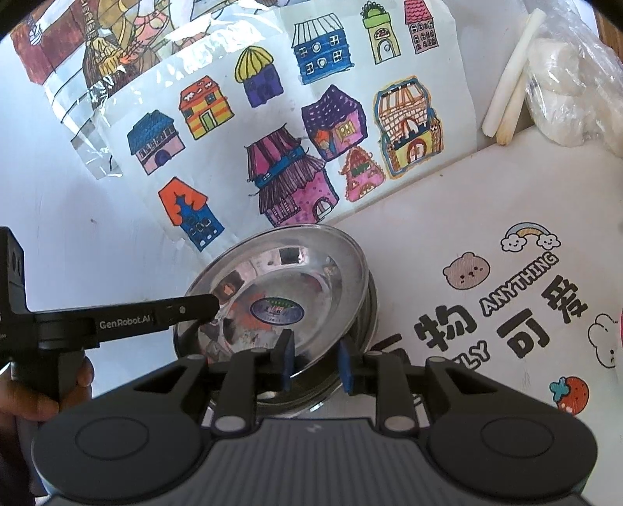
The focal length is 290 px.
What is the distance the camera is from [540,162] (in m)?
0.246

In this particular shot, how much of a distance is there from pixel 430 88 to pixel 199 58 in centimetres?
23.2

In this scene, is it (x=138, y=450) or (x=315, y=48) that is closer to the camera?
(x=138, y=450)

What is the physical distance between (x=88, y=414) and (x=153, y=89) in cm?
24.3

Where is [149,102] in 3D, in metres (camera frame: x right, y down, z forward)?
(-0.141, -0.143, 0.185)

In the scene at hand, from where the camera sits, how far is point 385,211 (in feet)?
0.957

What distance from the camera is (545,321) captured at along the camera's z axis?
0.497 feet

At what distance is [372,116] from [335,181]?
78 mm

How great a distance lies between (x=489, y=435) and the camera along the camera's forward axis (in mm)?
46

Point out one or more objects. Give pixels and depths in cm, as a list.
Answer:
- printed table cover (506, 304): 17.6 cm
- shiny steel plate (280, 280): 21.8 cm

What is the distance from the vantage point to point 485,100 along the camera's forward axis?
0.270m

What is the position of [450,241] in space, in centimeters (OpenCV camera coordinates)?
(11.9, -2.5, 23.5)

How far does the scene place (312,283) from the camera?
0.206 metres

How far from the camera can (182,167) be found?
0.231 m

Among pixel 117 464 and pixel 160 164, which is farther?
pixel 160 164

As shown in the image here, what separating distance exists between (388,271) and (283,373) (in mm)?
169

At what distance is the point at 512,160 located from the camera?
10.47 inches

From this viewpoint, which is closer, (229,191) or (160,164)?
(160,164)
